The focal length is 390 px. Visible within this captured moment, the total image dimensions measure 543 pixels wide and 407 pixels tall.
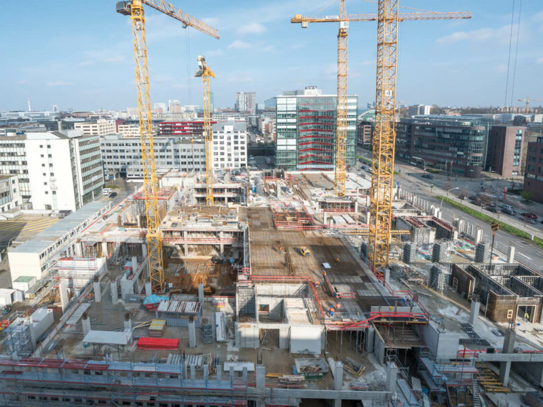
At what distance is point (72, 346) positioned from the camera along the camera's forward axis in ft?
82.6

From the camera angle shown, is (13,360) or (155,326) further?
(155,326)

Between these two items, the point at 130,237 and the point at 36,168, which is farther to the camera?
the point at 36,168

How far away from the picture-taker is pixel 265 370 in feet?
77.4

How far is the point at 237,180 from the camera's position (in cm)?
7354

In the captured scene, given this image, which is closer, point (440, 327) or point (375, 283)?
point (440, 327)

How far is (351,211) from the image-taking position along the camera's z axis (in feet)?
188

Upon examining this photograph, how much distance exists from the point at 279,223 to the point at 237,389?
2636 centimetres

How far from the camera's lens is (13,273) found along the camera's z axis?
37307 mm

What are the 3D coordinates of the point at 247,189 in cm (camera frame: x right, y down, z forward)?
(-425, -235, 6671)

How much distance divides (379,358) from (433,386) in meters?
3.18

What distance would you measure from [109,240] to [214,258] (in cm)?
1251

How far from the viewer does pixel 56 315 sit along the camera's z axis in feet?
104

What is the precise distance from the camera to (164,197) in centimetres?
5432

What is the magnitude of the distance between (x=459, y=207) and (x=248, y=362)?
56284 mm

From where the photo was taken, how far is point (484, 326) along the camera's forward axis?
28739mm

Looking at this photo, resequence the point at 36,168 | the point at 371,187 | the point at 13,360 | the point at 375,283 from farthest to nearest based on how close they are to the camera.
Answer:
1. the point at 36,168
2. the point at 371,187
3. the point at 375,283
4. the point at 13,360

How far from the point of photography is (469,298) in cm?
3244

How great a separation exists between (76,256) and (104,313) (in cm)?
1239

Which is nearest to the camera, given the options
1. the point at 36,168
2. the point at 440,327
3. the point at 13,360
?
the point at 13,360

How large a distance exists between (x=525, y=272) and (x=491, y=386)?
43.7 feet

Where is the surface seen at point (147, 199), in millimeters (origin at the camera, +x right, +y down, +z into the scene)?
(-12094, -424, 37161)

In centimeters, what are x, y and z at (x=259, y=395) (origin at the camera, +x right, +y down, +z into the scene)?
(-70, 1050, 2158)
